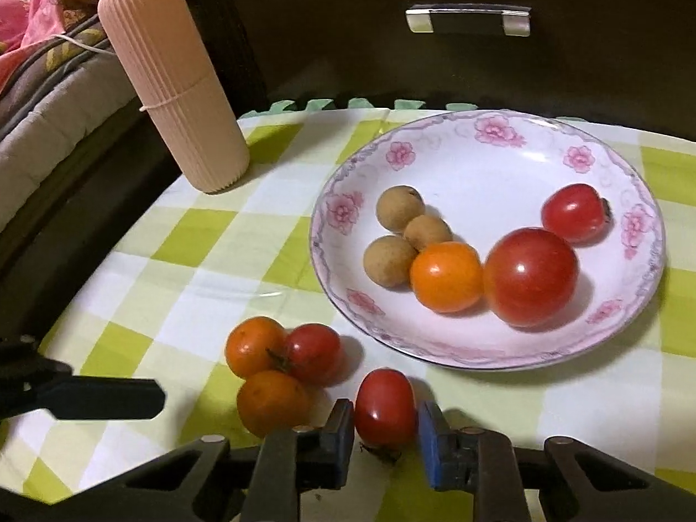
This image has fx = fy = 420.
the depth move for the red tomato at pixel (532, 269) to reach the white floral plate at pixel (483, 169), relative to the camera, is farther
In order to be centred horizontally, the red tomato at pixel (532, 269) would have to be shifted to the left.
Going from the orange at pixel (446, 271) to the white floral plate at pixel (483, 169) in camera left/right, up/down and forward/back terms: 3.6 centimeters to the right, 7.3 centimeters up and 6.6 centimeters forward.
